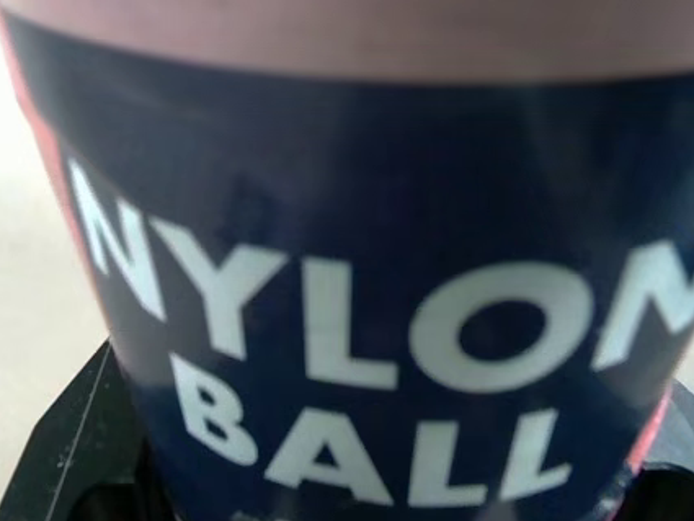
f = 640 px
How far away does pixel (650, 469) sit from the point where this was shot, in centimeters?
~6.5 cm
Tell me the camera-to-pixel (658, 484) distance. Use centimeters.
~6.6 cm
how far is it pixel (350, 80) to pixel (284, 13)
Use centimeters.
~0.6 cm
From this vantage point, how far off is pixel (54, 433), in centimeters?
~6.4 cm
